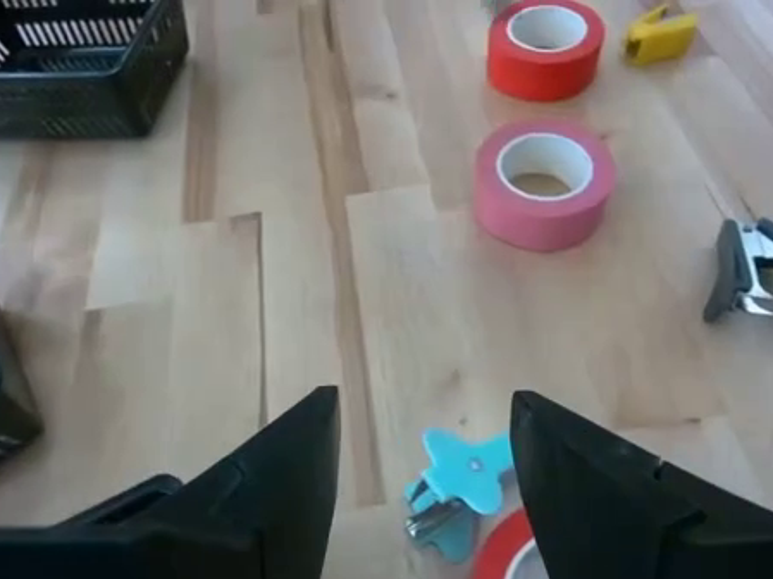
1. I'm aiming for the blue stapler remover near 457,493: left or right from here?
Confirmed: right.
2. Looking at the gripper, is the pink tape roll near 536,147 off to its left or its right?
Right for the pink tape roll near 536,147.
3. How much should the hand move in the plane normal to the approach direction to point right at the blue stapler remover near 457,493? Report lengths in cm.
Move 1.4 cm to the right and 5.2 cm down.
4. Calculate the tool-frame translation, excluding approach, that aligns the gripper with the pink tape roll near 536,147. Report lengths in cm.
Aligning the claw with the pink tape roll near 536,147 in the tool frame takes 6.7 cm to the right and 4.0 cm up.
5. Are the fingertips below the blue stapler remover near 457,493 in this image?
No.
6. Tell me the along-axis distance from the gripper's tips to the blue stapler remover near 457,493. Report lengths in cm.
About 4.3 cm.
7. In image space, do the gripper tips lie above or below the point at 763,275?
In the shot, the gripper tips are below the point at 763,275.
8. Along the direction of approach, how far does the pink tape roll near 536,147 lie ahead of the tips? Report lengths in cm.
18.3 cm or so.
